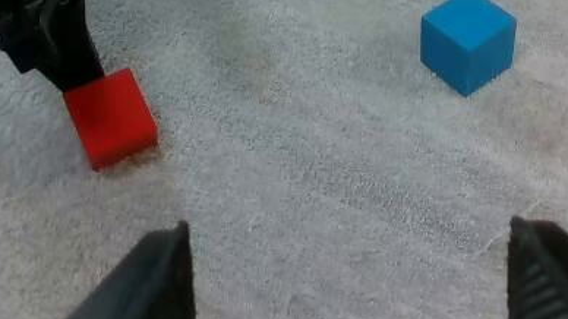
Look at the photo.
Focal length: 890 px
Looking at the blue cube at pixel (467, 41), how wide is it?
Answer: approx. 56 millimetres
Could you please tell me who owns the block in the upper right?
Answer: I'm sorry, but the photo doesn't show who owns it.
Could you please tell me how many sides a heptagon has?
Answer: Seven sides.
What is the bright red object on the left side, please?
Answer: It is a red cube-shaped block.
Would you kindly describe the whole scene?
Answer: Colored blocks rest on a light grey, rough-looking surface, one red at the left and one blue at the upper right. A black object touches the red block, and dark gripper parts show along the bottom edge of the view.
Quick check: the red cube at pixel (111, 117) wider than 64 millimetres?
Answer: no
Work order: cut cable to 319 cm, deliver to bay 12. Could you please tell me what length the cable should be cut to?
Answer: The cable should be cut to 319 cm.
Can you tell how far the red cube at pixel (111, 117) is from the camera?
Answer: approx. 505 millimetres
